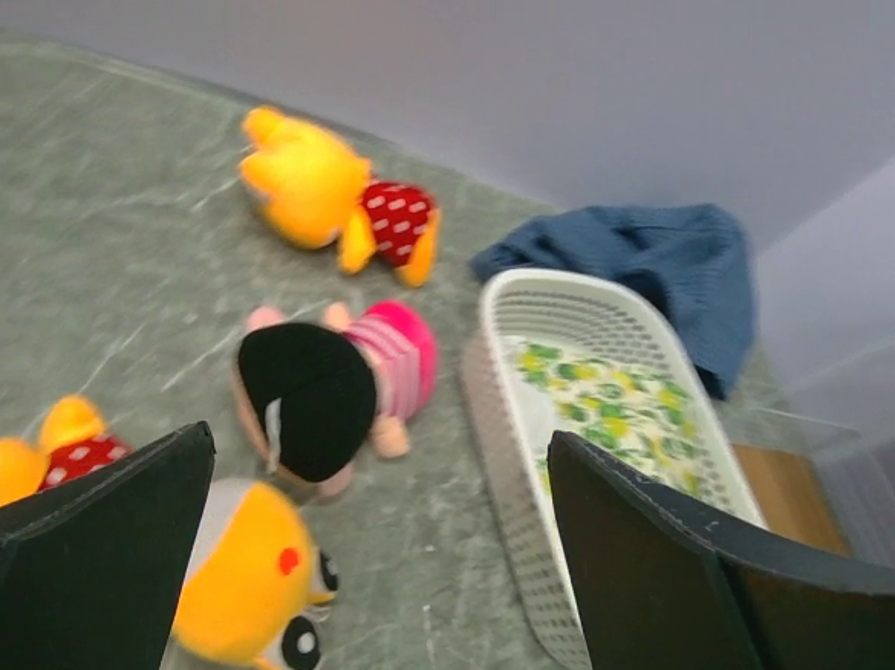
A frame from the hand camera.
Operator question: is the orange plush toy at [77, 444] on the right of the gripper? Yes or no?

no

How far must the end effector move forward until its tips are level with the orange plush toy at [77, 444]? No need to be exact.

Around 4 in forward.

